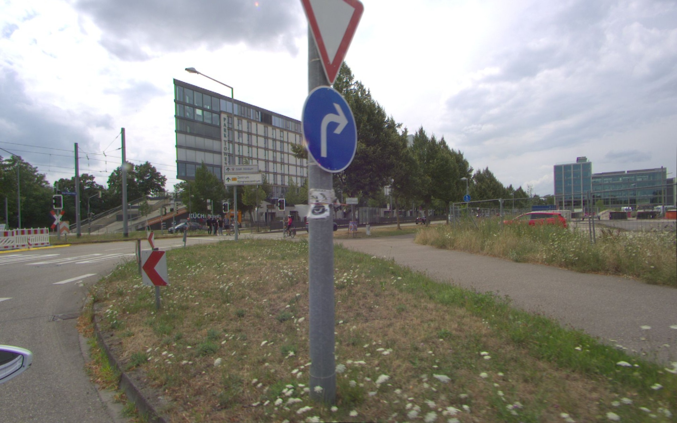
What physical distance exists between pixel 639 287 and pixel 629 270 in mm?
1214

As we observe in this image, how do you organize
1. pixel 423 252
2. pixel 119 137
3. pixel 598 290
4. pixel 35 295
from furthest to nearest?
pixel 119 137
pixel 423 252
pixel 35 295
pixel 598 290

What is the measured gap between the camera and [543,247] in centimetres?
1055

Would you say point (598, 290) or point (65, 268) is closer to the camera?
point (598, 290)

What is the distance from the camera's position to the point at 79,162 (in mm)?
32560

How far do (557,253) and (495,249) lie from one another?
2.78 metres

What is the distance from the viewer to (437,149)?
47298mm

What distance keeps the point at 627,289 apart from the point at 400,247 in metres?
10.3

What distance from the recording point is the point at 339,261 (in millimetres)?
10804

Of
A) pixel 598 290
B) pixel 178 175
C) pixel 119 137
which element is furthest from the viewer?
pixel 178 175

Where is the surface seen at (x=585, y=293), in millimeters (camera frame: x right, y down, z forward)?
(4434, 1306, 6235)

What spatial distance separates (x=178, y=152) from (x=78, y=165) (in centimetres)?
3917

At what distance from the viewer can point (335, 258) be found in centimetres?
1153

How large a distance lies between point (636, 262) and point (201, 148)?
7752 centimetres

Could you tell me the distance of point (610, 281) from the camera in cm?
713

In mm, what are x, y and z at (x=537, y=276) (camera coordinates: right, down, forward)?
(4585, 1297, 7971)

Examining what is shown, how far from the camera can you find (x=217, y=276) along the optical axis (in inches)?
321

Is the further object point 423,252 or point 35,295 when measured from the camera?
point 423,252

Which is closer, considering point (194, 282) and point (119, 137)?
point (194, 282)

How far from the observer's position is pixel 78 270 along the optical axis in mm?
10284

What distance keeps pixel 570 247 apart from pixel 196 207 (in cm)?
5792

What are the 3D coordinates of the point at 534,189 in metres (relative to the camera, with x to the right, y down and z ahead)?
(34.88, -4.88, 61.93)

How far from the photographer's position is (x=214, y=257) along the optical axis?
40.1 ft
